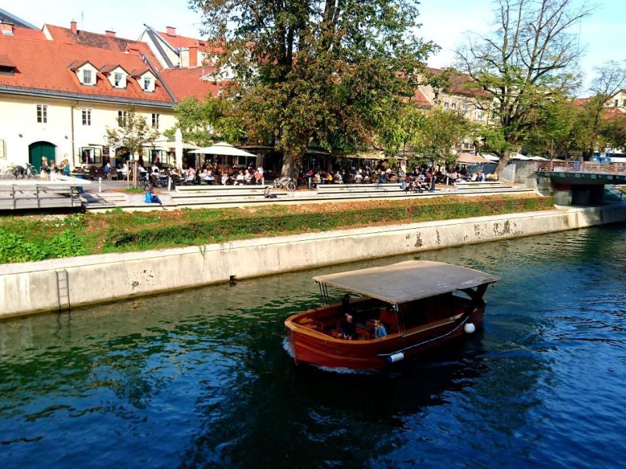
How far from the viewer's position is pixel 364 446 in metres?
14.9

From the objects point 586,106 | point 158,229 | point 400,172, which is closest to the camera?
point 158,229

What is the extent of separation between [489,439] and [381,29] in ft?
105

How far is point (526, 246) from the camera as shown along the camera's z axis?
4199 cm

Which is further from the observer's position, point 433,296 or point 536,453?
point 433,296

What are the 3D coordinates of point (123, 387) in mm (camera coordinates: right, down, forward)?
(-5993, 4839, 17661)

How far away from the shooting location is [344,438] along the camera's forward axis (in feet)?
49.9

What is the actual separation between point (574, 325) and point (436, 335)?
25.8 ft

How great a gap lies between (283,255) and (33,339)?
13.6 metres

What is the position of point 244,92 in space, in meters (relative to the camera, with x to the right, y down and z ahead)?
(-4.69, -9.72, 38.00)

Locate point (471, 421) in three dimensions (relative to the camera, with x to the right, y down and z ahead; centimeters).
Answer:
(469, 551, 1627)

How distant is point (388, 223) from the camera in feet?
126

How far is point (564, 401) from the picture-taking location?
1750 cm

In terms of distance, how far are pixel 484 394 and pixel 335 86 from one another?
24.5 metres

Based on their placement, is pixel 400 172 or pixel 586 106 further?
pixel 586 106

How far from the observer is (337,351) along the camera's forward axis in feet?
59.3

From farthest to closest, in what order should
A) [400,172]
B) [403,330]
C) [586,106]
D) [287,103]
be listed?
[586,106] → [400,172] → [287,103] → [403,330]

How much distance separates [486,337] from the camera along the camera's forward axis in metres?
22.5

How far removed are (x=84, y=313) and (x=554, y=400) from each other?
18.8 m

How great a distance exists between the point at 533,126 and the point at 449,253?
28.6 meters

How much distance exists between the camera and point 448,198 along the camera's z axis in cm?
4633

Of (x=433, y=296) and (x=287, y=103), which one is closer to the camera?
(x=433, y=296)

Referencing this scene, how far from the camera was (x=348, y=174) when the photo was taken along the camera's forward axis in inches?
1916
